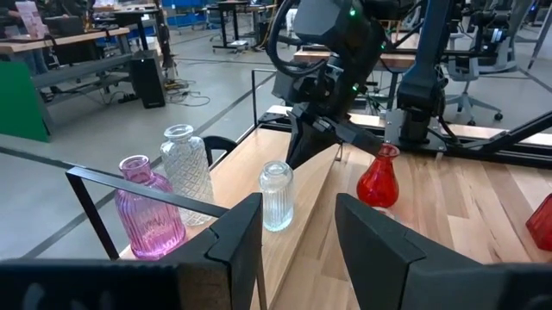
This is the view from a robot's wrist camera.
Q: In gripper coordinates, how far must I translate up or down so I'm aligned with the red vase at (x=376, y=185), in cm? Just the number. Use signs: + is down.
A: 14.3
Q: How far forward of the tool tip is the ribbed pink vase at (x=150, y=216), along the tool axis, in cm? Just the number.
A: 16.3
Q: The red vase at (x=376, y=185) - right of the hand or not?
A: yes
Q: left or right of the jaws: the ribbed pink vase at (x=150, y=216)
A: left
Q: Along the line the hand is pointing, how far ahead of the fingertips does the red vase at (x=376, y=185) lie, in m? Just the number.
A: 0.315
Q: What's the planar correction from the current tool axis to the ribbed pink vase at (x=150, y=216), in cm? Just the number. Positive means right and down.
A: [-14.8, 10.7]
